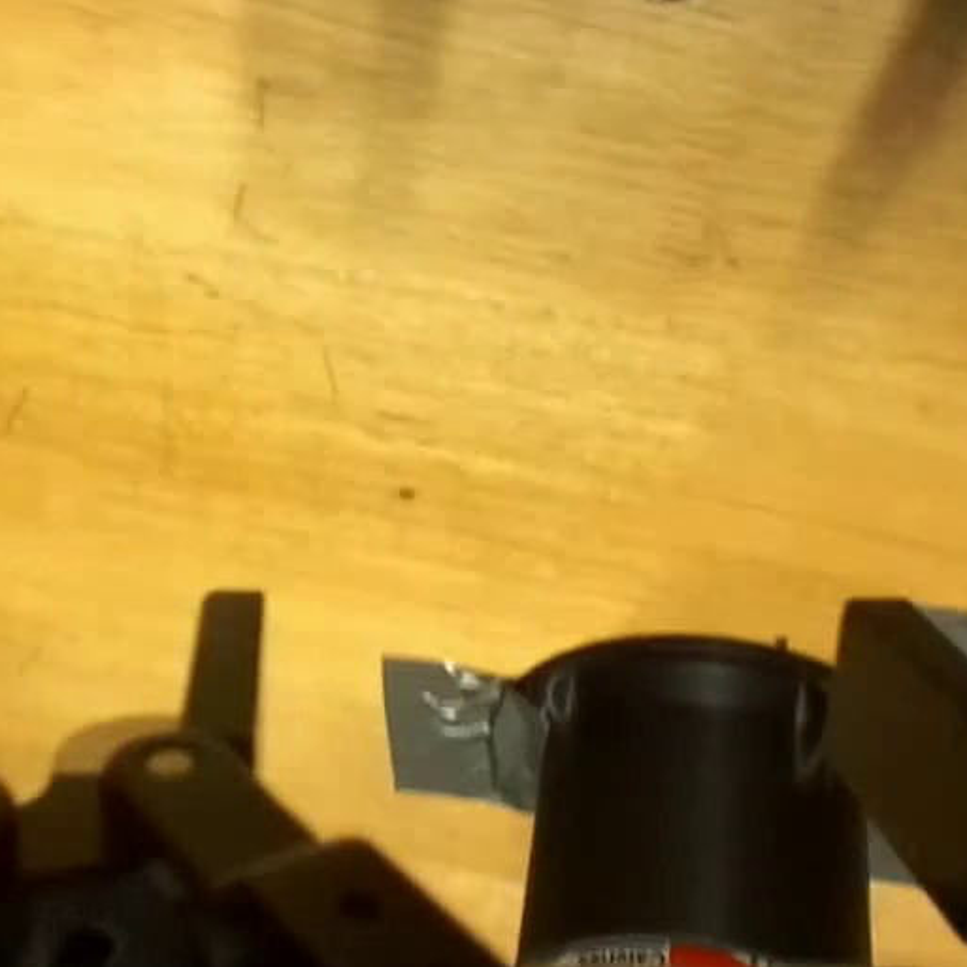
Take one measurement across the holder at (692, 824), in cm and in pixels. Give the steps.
Real span ≈ 7.2 cm
Edge pixels: (690, 635), (694, 952)
Span in the image = √((694 − 690)² + (952 − 635)²) = 317 px
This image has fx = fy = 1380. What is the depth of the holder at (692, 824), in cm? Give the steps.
Depth = focal length × real span / span in the image = 1380 × 7.2 / 317 = 31.3 cm
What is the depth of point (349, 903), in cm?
9.4
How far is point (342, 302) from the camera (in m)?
0.27
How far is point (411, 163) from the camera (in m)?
0.24
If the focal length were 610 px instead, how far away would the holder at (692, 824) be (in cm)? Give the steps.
Depth = focal length × real span / span in the image = 610 × 7.2 / 317 = 13.9 cm
